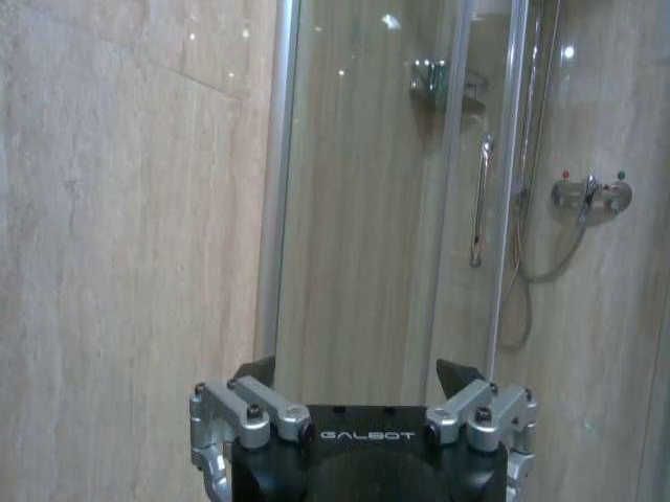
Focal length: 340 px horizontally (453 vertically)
For this image, determine the depth of the surface at (495, 130). Answer in centimetres.
Answer:
52.0
For this image, determine the depth of the surface at (634, 391). Answer in centimetres.
Answer:
99.3
For this image, determine the depth of the surface at (134, 398). Answer in centimetres.
Answer:
52.8
For this image, determine the depth of the surface at (310, 71). Answer in centimetres.
Answer:
69.2
For this image, determine the depth of the surface at (348, 387). Answer in centimetres.
Answer:
62.4
